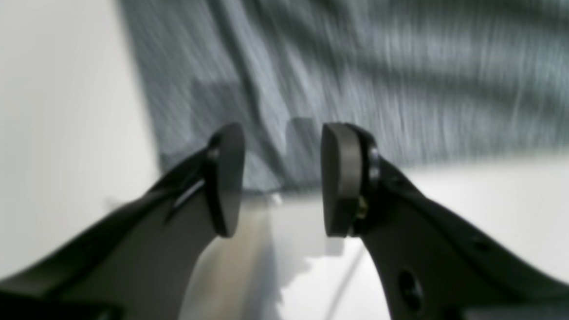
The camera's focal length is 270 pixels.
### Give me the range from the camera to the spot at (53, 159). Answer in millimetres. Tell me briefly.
Approximately 174 mm.

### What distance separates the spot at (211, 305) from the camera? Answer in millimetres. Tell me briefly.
Depth: 158 mm.

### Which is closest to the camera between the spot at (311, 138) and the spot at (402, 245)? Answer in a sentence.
It's the spot at (402, 245).

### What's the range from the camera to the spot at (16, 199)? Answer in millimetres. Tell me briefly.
Estimated at 179 mm.

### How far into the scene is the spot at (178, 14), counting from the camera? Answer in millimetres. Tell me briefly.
Estimated at 163 mm.

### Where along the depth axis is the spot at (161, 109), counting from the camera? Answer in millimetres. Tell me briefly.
Depth: 163 mm.

